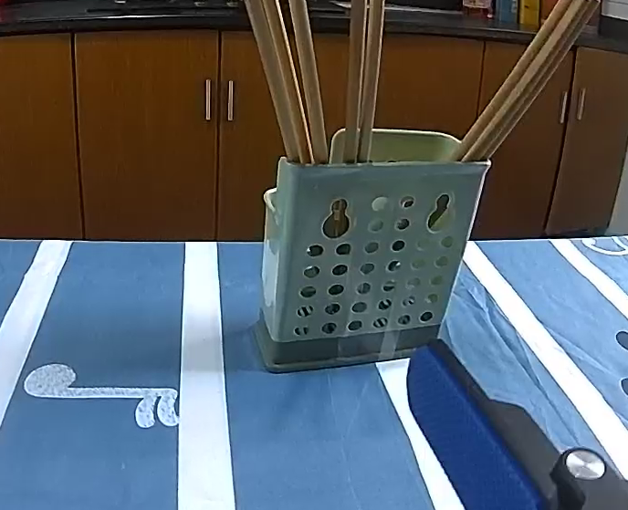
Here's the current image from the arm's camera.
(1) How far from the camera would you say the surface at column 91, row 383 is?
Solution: 320mm
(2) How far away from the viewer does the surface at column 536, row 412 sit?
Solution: 341mm
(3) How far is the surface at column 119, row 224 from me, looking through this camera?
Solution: 1483mm
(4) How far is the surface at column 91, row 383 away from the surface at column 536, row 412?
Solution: 285mm
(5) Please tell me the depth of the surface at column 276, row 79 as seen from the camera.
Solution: 251mm
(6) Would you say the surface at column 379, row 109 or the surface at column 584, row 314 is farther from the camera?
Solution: The surface at column 379, row 109
